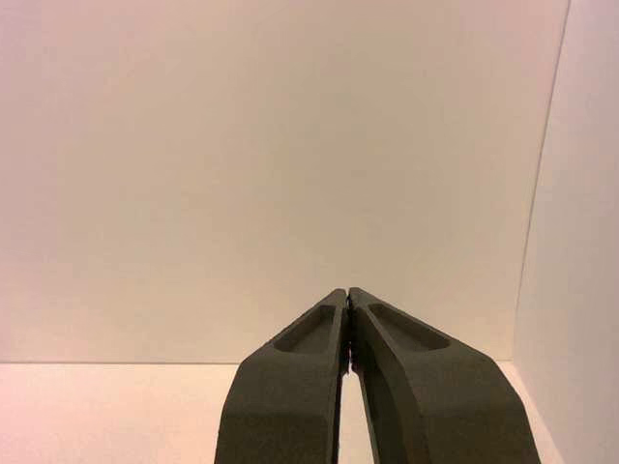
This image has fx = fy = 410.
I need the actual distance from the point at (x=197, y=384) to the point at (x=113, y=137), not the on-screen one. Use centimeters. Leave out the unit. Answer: 38.8
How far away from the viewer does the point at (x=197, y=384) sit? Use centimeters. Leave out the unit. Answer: 65.3
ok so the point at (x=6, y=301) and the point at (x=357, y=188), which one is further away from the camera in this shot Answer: point at (x=6, y=301)
